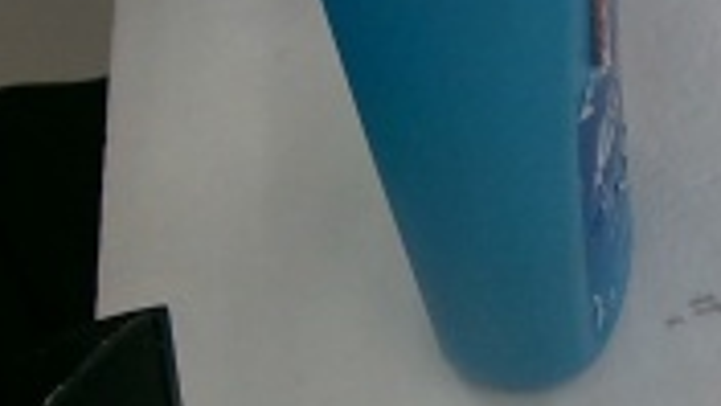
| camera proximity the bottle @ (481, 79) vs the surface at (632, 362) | the bottle @ (481, 79) |
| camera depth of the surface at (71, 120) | 0.42 meters |
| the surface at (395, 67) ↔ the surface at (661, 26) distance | 0.17 meters |
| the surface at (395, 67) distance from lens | 0.14 meters |
